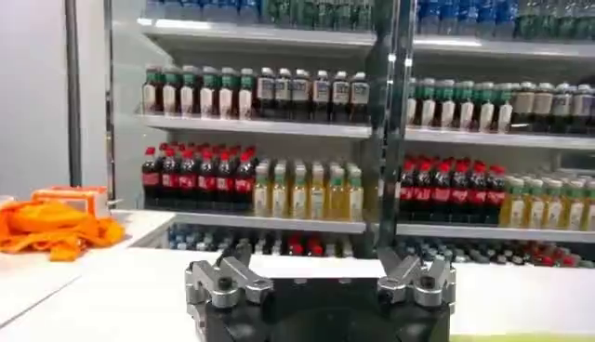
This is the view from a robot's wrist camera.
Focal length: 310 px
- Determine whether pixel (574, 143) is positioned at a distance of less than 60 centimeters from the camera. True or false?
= false
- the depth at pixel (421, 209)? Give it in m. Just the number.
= 1.189
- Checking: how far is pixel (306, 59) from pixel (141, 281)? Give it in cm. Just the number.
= 113.7
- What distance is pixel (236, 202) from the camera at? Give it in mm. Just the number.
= 1186
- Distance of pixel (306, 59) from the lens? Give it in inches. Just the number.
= 53.7
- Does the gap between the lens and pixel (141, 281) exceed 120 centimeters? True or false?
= false
